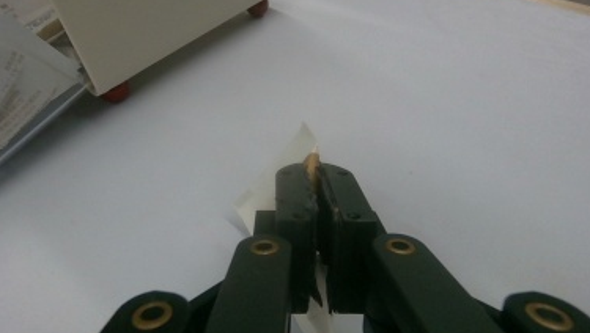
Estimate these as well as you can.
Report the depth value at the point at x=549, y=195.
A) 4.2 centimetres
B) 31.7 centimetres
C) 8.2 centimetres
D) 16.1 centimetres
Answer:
D
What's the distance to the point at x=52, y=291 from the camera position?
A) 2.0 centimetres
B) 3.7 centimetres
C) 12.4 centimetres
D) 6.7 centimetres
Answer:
C
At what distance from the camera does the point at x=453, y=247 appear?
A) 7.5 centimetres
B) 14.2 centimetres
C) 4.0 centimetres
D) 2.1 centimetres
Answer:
B
